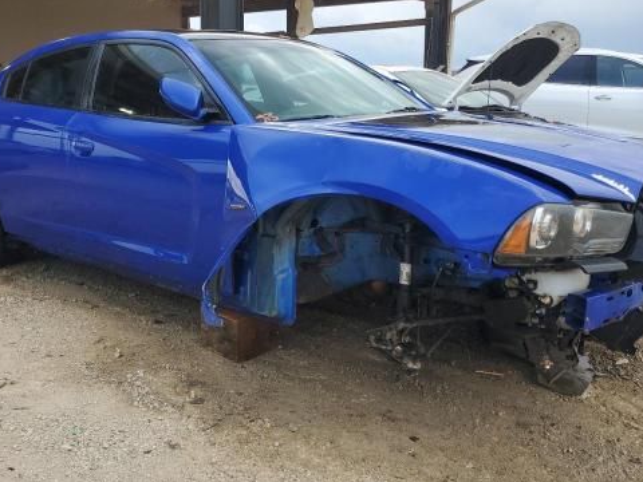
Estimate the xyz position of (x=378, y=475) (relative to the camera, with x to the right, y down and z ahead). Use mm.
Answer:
(199, 823, 2516)

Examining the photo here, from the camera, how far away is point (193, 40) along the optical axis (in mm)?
3496

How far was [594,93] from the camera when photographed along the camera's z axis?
29.5 feet

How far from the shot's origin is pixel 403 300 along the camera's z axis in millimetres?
2839

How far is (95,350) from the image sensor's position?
3.50 metres

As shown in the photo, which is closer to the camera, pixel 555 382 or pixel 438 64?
pixel 555 382

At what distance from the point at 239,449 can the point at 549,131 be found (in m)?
2.01

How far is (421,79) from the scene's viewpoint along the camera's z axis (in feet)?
23.3

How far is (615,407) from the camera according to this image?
3042 millimetres

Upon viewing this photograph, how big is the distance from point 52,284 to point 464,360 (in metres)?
2.65

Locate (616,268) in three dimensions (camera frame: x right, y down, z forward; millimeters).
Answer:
(1008, 92, 2447)

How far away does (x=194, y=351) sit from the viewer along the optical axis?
11.4 feet

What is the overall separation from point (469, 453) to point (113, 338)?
6.29 ft

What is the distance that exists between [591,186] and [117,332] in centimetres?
247

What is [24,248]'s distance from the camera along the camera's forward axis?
15.8 feet

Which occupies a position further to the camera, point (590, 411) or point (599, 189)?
point (590, 411)

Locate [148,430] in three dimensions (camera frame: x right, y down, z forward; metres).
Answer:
(-0.68, 0.74, 2.76)

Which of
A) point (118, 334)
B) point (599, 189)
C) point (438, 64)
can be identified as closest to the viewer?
point (599, 189)

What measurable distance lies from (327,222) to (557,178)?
968mm

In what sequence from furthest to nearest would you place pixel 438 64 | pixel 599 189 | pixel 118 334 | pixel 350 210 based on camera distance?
pixel 438 64 > pixel 118 334 > pixel 350 210 > pixel 599 189

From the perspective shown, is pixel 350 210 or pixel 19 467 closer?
pixel 19 467

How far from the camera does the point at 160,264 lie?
3443 millimetres

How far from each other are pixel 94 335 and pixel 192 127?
1.25 meters
